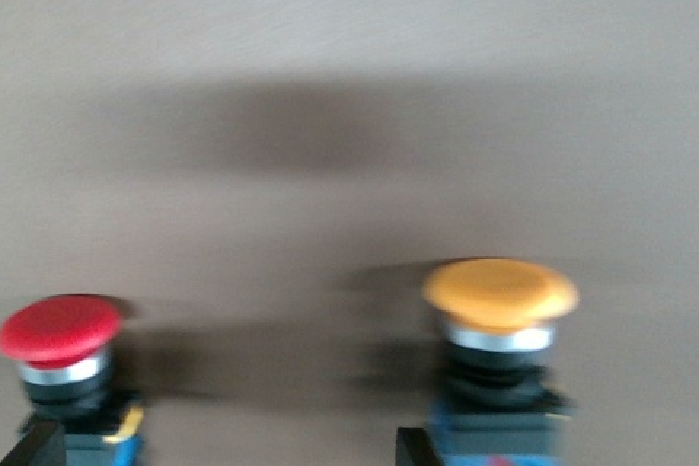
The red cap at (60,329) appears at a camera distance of 18 cm.
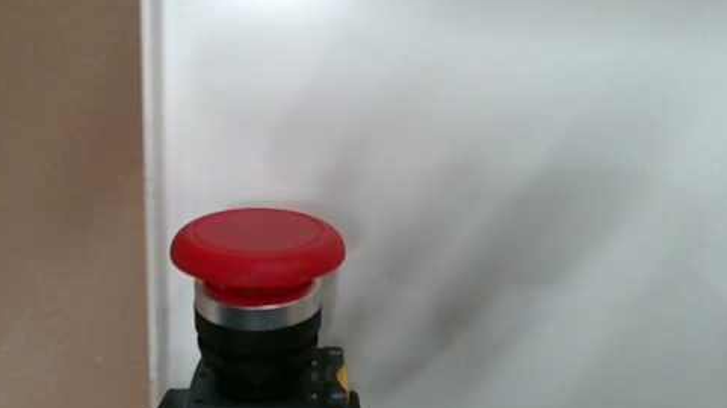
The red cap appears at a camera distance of 12 cm.
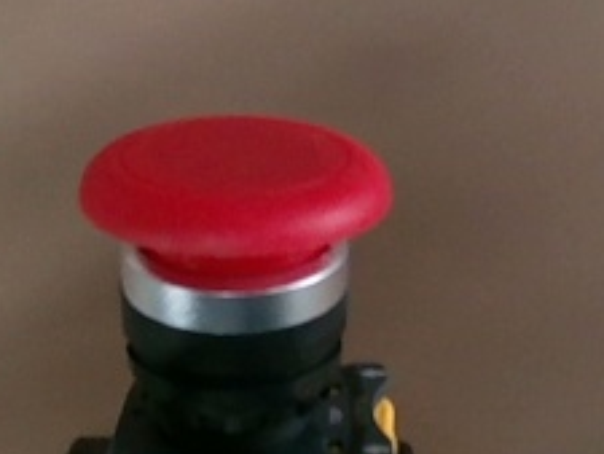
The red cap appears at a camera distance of 12 cm.
